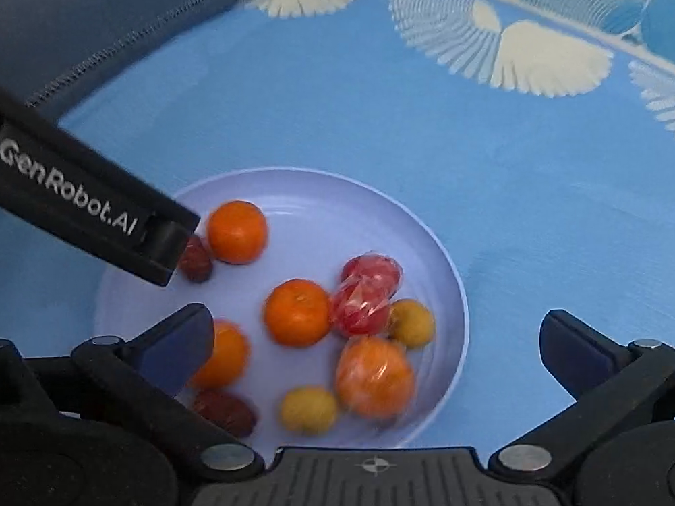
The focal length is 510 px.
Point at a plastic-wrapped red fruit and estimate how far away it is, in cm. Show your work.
Position in the image: (379, 268)
Opposite edges: (345, 263), (400, 280)
Size in the image = √((400 − 345)² + (280 − 263)²) = 58 px
True size ≈ 3.3 cm
Distance from the camera = focal length × true size ÷ size in the image = 510 × 3.3 ÷ 58 = 29.0 cm
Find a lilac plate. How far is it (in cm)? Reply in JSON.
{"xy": [327, 219], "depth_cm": 32.2}
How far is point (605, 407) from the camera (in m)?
0.068
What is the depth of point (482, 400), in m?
0.254
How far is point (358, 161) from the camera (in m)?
0.384
